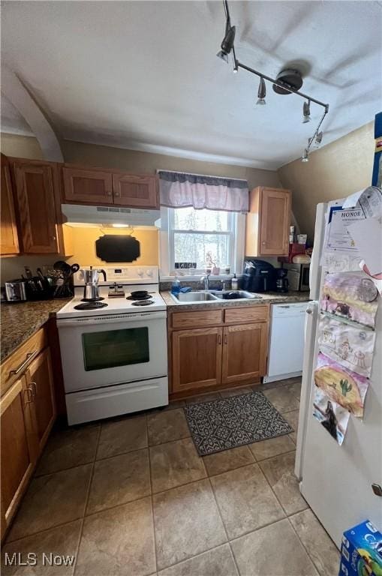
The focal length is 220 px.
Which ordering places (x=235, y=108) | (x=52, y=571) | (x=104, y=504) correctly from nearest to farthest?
(x=52, y=571) < (x=104, y=504) < (x=235, y=108)

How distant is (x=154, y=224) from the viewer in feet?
6.75

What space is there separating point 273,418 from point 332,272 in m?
1.51

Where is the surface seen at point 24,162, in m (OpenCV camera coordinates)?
(-1.37, -1.03, 1.78)

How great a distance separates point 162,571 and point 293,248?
286cm

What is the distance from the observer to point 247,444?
65.2 inches

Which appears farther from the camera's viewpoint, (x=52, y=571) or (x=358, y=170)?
(x=358, y=170)

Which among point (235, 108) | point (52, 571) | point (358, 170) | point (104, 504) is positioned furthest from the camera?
point (358, 170)

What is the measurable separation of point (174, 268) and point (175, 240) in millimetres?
334

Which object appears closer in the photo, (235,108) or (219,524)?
(219,524)

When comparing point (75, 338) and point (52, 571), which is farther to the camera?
point (75, 338)

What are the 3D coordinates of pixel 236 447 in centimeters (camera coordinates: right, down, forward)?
(34, 120, 163)

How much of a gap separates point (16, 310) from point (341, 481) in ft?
7.34

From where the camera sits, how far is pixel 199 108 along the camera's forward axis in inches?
66.0

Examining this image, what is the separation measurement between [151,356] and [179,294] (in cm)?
77

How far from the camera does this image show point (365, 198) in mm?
832

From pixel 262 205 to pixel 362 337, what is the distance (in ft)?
6.53

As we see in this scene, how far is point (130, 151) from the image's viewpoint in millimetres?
2307

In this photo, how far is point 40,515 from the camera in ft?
3.97

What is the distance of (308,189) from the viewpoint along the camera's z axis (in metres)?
2.56

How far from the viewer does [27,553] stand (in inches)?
41.7

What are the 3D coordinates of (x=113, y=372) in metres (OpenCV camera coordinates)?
(-0.65, 0.70, 1.82)

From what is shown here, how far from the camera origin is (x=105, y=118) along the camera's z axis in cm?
183
